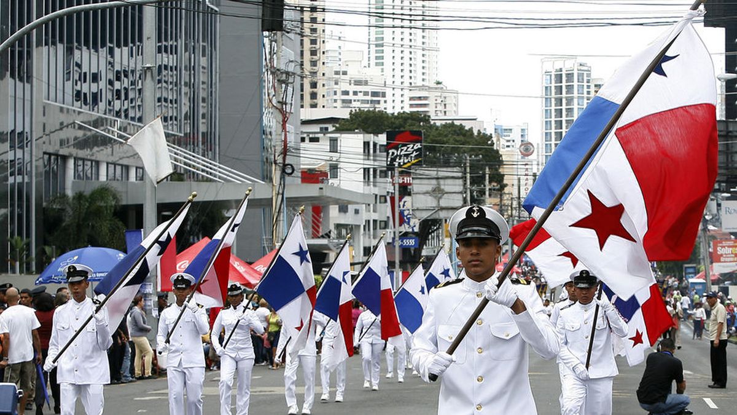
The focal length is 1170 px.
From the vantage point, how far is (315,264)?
54.7m

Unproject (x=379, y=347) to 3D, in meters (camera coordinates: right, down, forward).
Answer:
(0.19, 2.52, 21.16)

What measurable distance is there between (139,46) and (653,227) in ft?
134

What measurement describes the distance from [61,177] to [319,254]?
100ft

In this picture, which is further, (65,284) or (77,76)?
(77,76)

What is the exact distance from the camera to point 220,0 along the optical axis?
2144 inches

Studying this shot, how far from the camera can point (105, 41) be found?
4281 cm

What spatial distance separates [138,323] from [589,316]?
1241cm

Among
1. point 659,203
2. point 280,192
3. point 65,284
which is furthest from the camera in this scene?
point 280,192

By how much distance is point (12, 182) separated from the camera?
1363 inches

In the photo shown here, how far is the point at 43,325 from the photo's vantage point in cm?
1683

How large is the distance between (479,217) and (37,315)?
1221cm

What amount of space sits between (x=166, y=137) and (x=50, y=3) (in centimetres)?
1093

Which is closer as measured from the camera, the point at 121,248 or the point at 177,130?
the point at 121,248

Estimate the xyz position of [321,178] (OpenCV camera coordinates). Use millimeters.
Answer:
(-2954, -1815, 73625)

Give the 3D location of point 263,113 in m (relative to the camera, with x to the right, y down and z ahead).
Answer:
(-5.72, -5.10, 63.56)

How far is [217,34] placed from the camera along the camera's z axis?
5722 cm

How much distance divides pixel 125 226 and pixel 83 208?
234 inches

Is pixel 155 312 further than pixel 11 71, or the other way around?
pixel 11 71

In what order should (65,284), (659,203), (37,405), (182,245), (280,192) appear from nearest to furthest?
(659,203)
(37,405)
(65,284)
(280,192)
(182,245)

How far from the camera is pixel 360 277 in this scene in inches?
777

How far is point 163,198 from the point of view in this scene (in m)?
42.1

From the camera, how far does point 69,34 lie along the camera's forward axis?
39250 millimetres
